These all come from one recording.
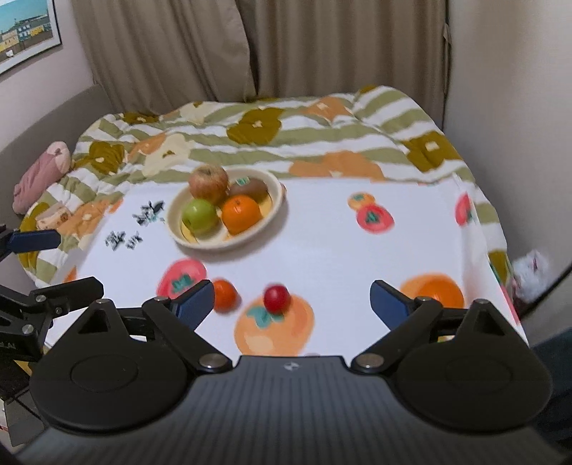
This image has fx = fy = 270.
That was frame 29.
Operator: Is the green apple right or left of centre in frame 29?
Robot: Left
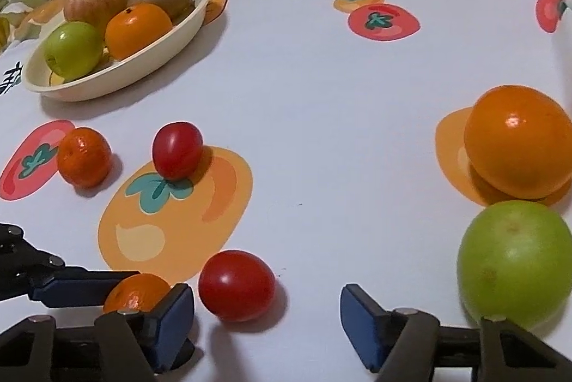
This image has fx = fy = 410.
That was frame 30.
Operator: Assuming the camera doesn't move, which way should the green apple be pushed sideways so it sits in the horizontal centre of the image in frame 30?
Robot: Left
